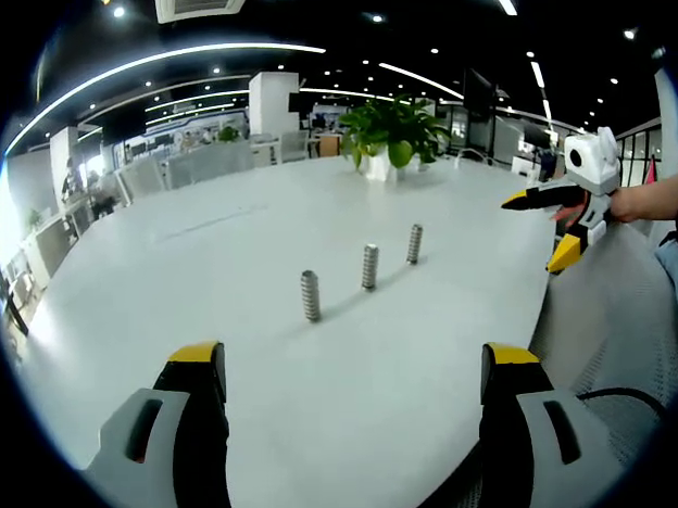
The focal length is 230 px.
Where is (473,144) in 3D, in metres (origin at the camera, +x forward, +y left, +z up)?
(4.773, -3.477, 2.840)

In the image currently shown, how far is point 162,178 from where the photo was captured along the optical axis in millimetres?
961

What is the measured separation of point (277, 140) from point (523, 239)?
129.84 inches

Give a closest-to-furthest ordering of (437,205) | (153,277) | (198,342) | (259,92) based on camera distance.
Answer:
(198,342) → (153,277) → (437,205) → (259,92)

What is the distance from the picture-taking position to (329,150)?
3947mm

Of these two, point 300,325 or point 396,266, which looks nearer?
point 300,325

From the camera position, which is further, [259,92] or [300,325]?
[259,92]

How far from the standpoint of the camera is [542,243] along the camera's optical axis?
36.1 cm

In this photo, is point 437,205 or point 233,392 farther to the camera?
point 437,205

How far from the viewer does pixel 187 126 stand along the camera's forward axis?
4216 mm

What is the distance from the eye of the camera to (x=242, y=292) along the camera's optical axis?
0.267m

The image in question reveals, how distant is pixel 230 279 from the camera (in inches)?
11.39

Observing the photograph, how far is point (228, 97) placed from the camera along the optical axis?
173.20 inches

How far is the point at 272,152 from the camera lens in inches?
109.56

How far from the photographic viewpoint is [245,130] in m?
4.886

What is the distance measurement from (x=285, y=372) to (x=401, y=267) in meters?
0.207

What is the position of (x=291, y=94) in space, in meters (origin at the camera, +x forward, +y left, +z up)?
(3.032, 0.797, 2.564)

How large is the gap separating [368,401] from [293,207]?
1.463 ft

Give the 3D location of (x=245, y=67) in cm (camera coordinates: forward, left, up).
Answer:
(357.9, 218.2, 414.4)

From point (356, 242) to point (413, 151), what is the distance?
17.30 inches

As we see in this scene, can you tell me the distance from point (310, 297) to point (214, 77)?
608.6 cm

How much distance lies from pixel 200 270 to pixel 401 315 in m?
0.288

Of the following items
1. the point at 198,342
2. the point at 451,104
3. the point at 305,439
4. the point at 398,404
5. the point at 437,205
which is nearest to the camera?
the point at 305,439
